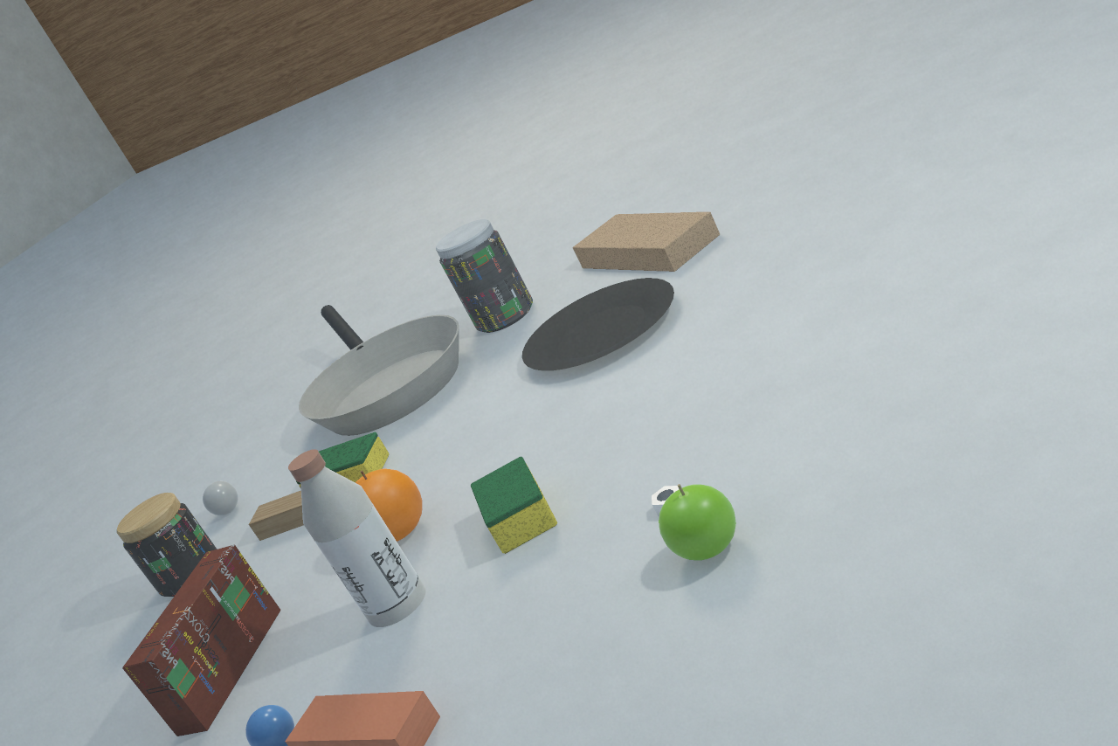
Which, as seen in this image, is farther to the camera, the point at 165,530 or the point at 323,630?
the point at 165,530

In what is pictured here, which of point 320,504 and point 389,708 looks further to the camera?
point 320,504

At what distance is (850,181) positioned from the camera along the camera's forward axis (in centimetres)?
148.9

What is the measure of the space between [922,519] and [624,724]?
268mm

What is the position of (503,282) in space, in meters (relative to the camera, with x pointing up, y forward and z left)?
(0.121, 1.563, 0.074)

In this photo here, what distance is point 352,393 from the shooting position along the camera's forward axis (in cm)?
162.4

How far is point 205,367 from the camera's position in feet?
6.834

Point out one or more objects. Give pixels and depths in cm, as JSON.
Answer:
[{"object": "jar", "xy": [164, 542], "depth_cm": 129.4}]

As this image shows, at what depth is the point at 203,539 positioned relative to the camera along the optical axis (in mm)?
1333

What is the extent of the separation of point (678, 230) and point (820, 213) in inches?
7.18

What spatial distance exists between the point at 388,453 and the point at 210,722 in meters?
0.416

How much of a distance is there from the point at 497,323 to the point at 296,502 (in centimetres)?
39.0

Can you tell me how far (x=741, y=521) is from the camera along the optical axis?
96.7cm

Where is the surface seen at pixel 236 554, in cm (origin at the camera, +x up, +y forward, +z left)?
(-17.9, 115.2, 31.9)

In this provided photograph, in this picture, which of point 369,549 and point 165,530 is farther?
point 165,530

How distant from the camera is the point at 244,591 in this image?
3.770ft

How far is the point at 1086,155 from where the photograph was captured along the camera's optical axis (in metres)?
1.256

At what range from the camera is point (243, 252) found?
2.785 metres
